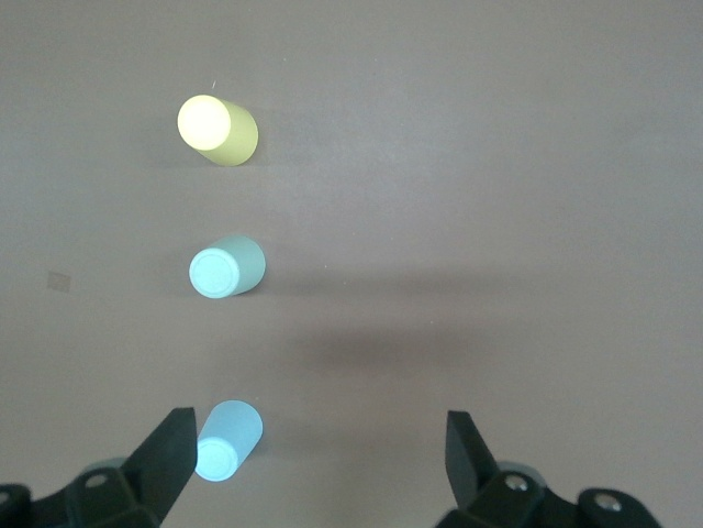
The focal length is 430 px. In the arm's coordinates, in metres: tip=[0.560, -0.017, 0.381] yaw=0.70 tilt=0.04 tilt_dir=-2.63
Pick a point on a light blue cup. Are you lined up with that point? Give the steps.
Light blue cup: at (225, 438)
Spot straight below the gripper: (353, 279)
Offset right in the picture ≈ -0.150 m
Offset up in the picture ≈ -0.177 m
Picture right, in the arm's axes = (cos(yaw), sin(yaw)) = (cos(0.70), sin(0.70)) = (0.765, 0.644)
Picture up, in the arm's axes = (-sin(yaw), cos(yaw)) = (-0.644, 0.765)
Move = offset right × picture right + offset up × picture up = -0.150 × (0.765, 0.644) + (-0.177) × (-0.644, 0.765) = (-0.001, -0.232) m
Target = tip + move = (0.560, -0.017) + (-0.001, -0.232) = (0.559, -0.249) m
Distance to move = √((-0.001)² + (-0.232)²) = 0.232 m
Lined up (within 0.02 m)? 0.232 ≥ 0.02, so no
